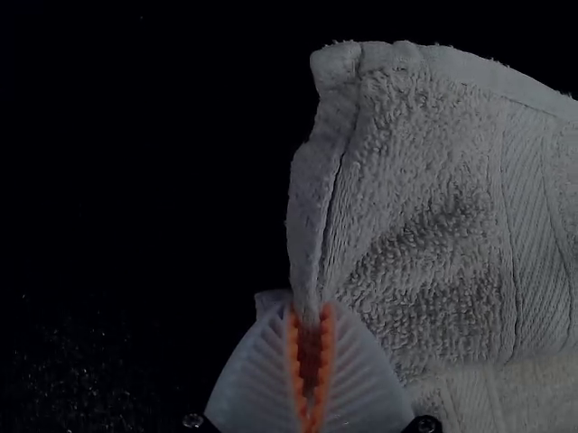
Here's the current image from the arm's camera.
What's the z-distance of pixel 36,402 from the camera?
154 mm.
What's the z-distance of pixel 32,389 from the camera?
155 mm.
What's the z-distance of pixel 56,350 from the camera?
160 mm.
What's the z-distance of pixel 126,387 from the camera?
164 mm.
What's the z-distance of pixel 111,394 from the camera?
162 mm.
